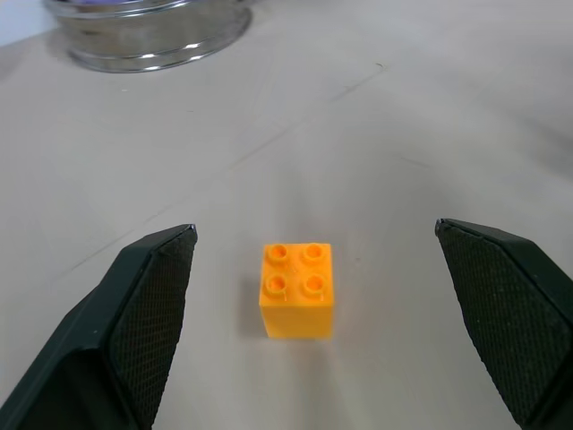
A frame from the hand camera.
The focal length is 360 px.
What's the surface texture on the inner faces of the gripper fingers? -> The inner faces have a fine, mesh-like texture.
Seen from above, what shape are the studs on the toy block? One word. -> Round
From this vantage point, how far off is the small yellow-orange studded plastic cube at column 297, row 288? Answer in cm. Just the number. -> 14.7
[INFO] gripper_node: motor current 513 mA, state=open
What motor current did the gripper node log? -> 513 mA
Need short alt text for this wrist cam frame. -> Toy brick between two gripper fingers
